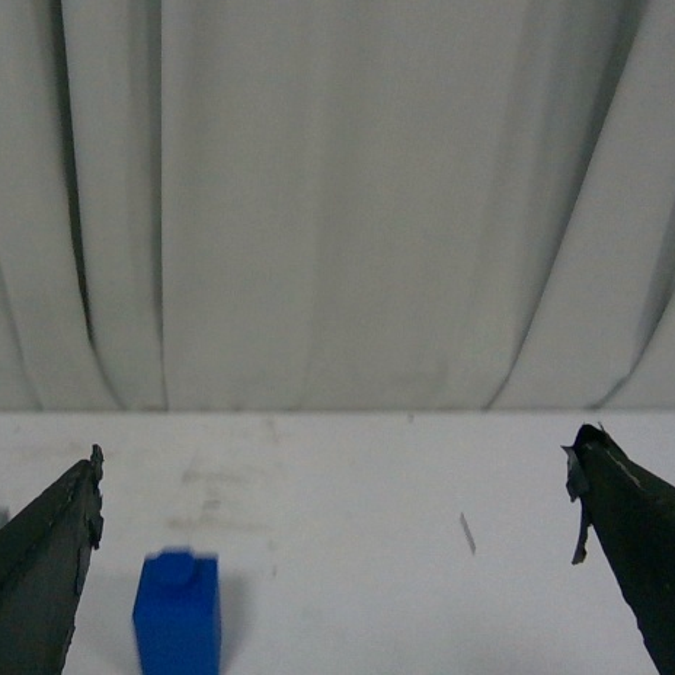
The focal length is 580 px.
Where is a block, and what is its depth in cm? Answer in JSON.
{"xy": [176, 605], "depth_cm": 31.8}
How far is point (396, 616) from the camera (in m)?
0.400
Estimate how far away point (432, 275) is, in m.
0.514
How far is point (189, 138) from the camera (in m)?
0.434
